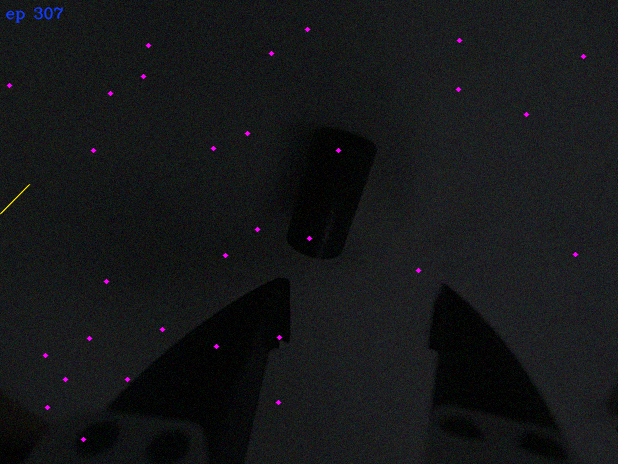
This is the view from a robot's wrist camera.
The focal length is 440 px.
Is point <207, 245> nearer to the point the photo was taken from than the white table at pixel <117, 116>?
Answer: No.
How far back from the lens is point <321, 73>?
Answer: 13.1 centimetres.
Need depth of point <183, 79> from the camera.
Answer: 13.5 centimetres.
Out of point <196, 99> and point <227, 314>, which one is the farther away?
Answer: Point <196, 99>.
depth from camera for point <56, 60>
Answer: 13.3 centimetres.
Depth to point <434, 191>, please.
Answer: 14.8 centimetres.
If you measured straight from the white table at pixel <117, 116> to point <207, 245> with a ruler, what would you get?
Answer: 5.3 centimetres.
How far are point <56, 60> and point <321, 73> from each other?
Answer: 8.1 centimetres.
